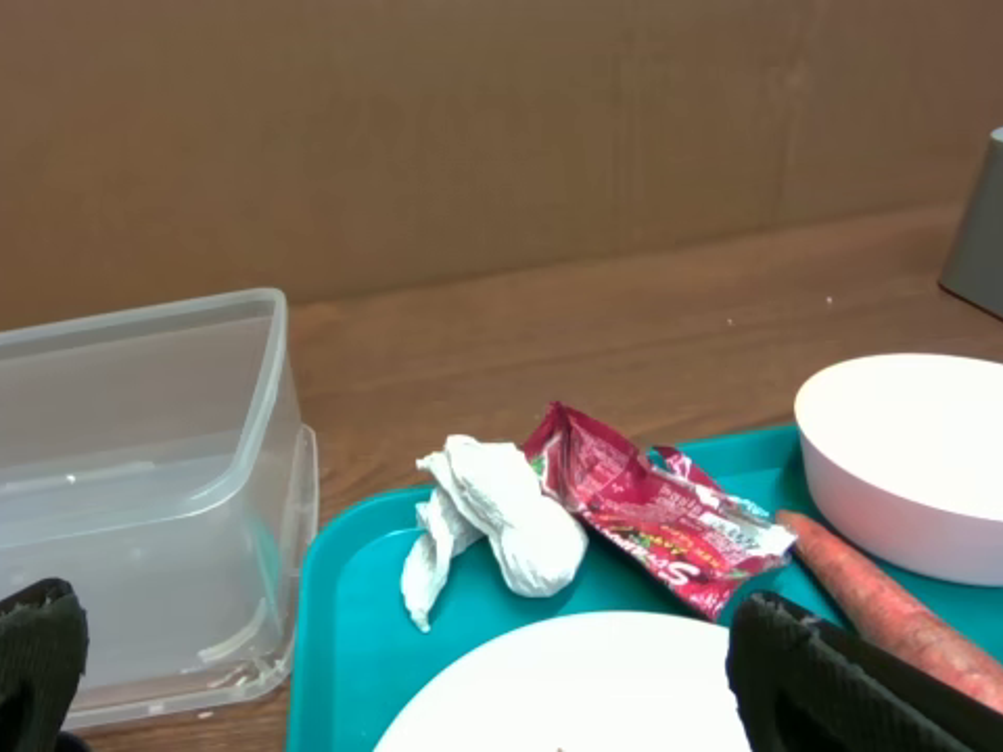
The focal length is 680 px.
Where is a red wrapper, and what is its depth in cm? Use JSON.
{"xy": [692, 531], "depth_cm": 28.2}
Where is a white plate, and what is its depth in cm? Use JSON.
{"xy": [596, 682], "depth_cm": 24.6}
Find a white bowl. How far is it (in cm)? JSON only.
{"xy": [939, 431], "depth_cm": 31.9}
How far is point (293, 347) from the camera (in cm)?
55.1
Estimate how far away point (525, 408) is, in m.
0.427
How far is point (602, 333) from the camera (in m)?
0.493
